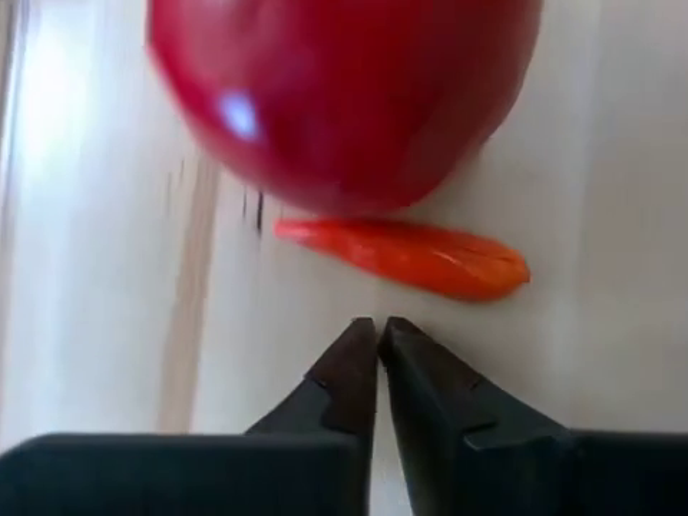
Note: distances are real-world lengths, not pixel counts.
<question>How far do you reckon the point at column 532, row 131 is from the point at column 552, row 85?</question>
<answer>11 millimeters</answer>
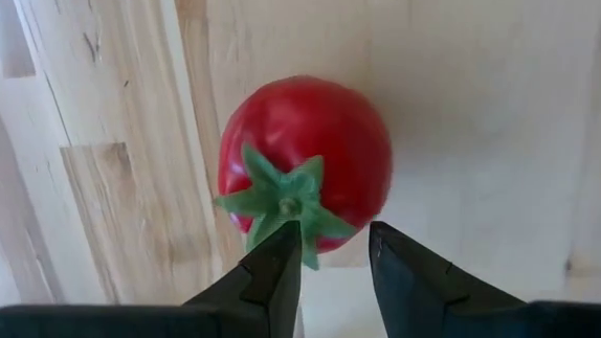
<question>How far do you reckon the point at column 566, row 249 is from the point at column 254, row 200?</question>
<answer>149 millimeters</answer>
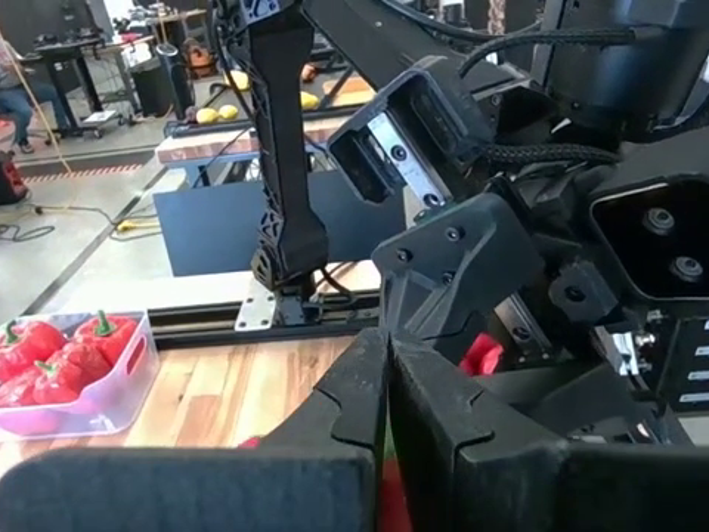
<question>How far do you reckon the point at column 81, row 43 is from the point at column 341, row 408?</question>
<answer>5650 millimeters</answer>
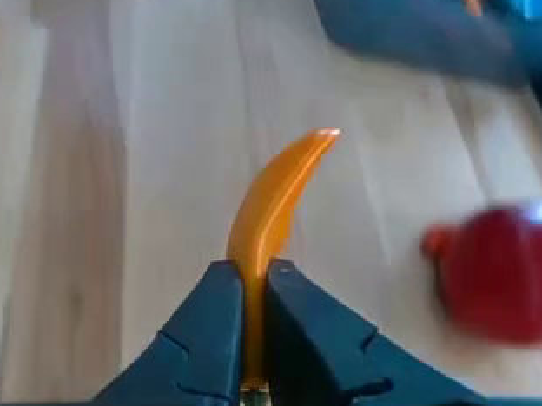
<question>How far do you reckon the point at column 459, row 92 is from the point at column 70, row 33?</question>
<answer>272 millimeters</answer>
